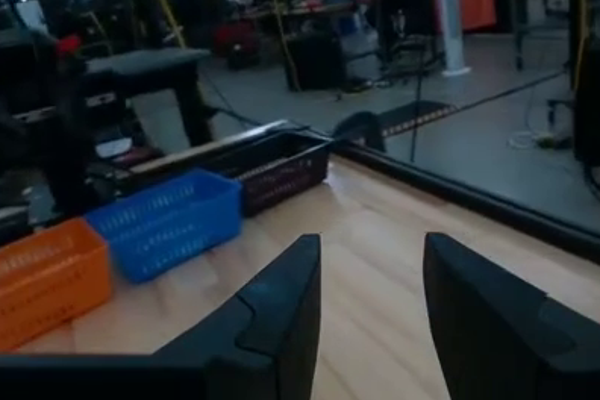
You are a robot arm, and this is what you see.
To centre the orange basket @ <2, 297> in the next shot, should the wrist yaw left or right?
Left.
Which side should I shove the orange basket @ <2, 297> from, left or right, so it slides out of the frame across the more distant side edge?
Left.
